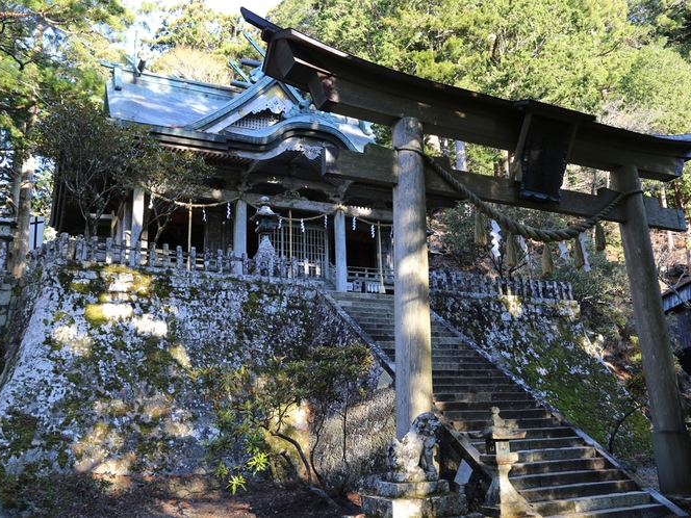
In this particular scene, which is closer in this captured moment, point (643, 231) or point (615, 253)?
point (643, 231)

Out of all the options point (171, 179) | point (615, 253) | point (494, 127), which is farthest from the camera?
point (615, 253)

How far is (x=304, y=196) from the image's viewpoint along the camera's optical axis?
55.9ft

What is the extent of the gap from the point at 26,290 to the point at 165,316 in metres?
3.56

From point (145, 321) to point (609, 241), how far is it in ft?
66.8

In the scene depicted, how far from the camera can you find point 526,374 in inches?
527

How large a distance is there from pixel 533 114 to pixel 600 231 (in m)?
2.13

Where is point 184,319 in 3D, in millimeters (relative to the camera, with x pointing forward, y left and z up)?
(10945, 3163, -1198)

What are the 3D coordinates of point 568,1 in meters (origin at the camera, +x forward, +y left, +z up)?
(23.66, -9.53, 10.99)

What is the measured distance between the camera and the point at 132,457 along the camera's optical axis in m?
8.81

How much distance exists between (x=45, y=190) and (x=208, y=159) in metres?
18.4

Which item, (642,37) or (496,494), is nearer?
(496,494)

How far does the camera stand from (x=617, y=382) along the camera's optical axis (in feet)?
47.3

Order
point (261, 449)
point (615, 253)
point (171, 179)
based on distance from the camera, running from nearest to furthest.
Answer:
point (261, 449) < point (171, 179) < point (615, 253)

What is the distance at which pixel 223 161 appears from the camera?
15031 mm

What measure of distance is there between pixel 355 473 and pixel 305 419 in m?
1.96

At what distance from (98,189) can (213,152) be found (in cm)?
424

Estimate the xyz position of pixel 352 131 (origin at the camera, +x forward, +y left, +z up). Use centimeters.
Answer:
(2056, -25, 472)

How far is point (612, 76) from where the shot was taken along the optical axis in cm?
2278

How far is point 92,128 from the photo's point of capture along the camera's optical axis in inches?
485

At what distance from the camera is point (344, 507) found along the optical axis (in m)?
7.73

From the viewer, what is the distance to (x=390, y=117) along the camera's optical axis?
21.0 feet

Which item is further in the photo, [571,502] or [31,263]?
[31,263]
